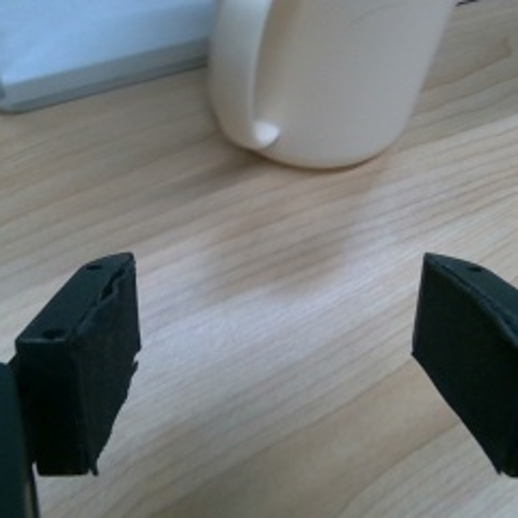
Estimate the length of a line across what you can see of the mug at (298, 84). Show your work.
Physical span ≈ 7.5 cm
Edges: (208, 84), (421, 84)
Span in the image = 421 − 208 = 213 px
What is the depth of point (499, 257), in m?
0.167
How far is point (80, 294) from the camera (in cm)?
8.1
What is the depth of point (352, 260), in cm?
16.2
